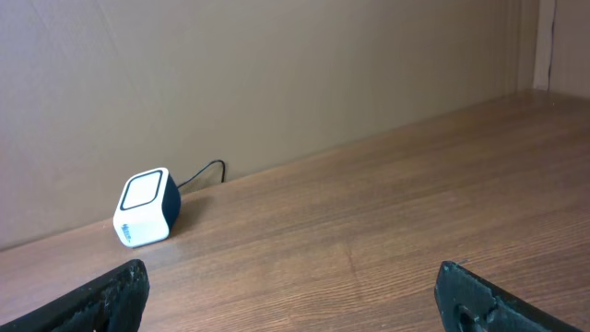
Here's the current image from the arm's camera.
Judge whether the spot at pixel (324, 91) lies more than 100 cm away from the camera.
No.

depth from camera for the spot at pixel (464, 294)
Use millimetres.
Looks like 79 mm.

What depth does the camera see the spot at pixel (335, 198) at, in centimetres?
It's 46.5 cm away.

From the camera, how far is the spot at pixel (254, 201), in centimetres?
About 53.3 cm from the camera.

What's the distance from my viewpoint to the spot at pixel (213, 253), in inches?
That's 17.0 in.

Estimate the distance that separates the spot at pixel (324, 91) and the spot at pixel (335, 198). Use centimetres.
~23.3 cm

